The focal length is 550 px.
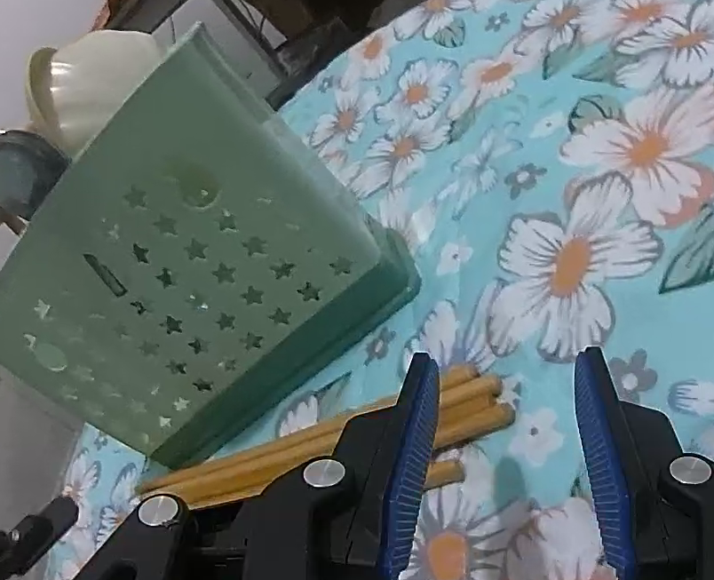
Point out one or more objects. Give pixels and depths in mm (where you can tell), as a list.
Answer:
- chopsticks (326, 440)
- holder (191, 257): 211 mm

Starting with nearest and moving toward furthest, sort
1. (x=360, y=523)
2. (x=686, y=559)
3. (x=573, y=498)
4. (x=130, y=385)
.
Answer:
(x=686, y=559) < (x=360, y=523) < (x=573, y=498) < (x=130, y=385)

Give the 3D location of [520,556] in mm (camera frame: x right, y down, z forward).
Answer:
(40, 75, 134)

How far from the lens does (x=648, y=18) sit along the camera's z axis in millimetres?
218

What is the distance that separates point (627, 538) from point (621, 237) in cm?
12.4

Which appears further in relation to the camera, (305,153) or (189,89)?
(305,153)

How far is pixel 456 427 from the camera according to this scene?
0.17m

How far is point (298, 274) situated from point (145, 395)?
101 millimetres

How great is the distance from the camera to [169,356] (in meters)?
0.24

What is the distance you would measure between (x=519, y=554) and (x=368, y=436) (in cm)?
7.4

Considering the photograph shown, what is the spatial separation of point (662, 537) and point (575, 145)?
17.6 centimetres

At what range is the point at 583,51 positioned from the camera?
0.24m

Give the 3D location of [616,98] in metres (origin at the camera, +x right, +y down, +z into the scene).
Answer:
(0.107, -0.081, 0.201)

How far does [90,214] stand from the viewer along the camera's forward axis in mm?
192

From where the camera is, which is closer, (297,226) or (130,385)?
(297,226)

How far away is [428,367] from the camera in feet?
0.38

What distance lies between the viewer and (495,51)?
30.1 cm

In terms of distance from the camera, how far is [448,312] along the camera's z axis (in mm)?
207
